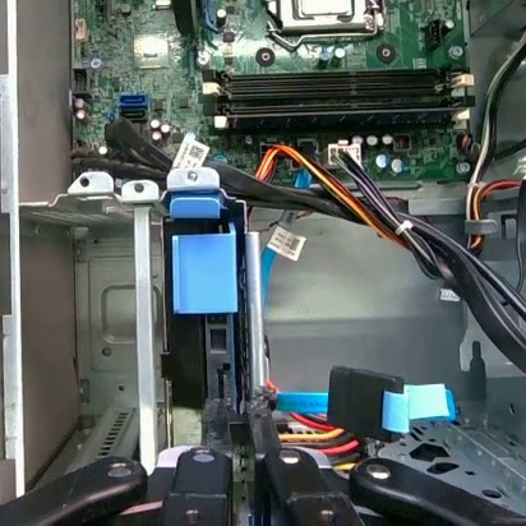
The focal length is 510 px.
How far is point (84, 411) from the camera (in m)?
0.31
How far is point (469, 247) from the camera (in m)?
0.29
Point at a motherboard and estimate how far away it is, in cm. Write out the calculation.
Position in the image: (247, 31)
Edge pixels: (73, 47), (466, 47)
Size in the image = 466 - 73 = 393 px
True size ≈ 24.4 cm
Distance from the camera = focal length × true size / size in the image = 510 × 24.4 / 393 = 31.7 cm
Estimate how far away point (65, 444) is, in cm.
26.6
